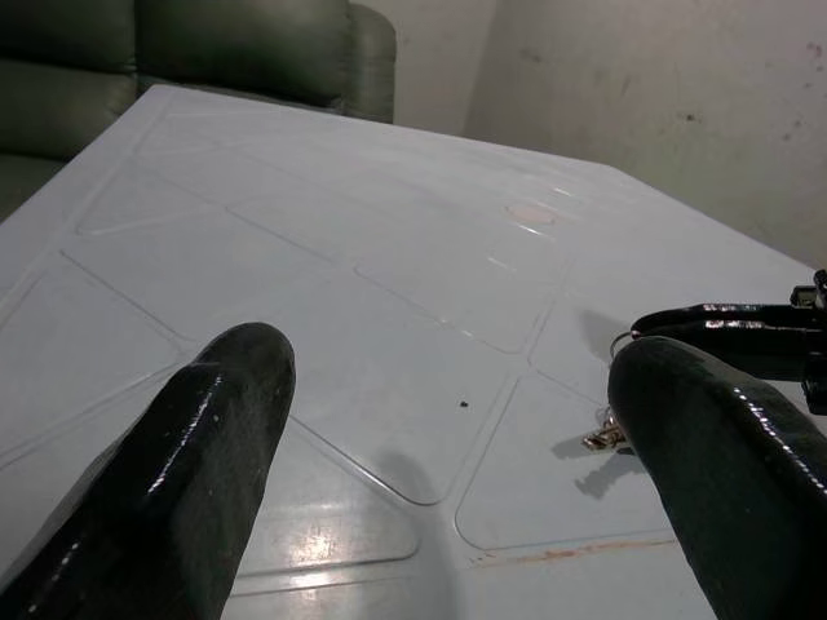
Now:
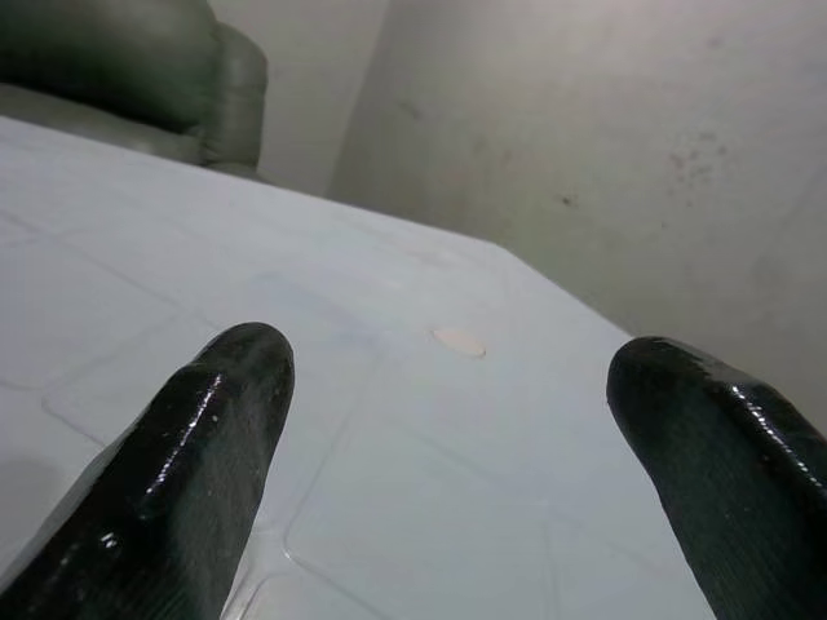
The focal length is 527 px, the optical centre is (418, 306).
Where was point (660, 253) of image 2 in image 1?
[794, 155]
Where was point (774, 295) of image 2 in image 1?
out of view
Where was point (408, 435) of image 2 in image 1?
[466, 251]
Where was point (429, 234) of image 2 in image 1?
[535, 156]
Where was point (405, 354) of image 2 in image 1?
[480, 217]
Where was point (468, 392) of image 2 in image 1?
[529, 239]
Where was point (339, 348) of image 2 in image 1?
[424, 209]
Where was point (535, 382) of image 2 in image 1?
[600, 242]
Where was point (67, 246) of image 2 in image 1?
[237, 152]
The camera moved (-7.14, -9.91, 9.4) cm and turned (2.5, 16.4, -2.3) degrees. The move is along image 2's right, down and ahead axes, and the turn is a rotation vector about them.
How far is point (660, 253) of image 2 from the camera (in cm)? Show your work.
In image 1: (794, 155)
Lens distortion: small
With the camera's turn undone = (794, 155) rotated by (-2.5, -16.4, 2.3) degrees = (602, 209)
Shift in x = 602 - 660 = -58 px
Pixels from centre = 602 - 418 = 184 px
Depth = (focal length * move right - pixels from centre * move ahead) / shift = (527 * (-7.14) - 184 * 9.4) / (-58) = (-3762.78 - 1729.6) / (-58) = -5492.38 / (-58) = 94.7 cm
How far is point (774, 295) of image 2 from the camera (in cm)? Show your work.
In image 1: out of view, so can't triangulate
Depth by eye ~ 83.2 cm
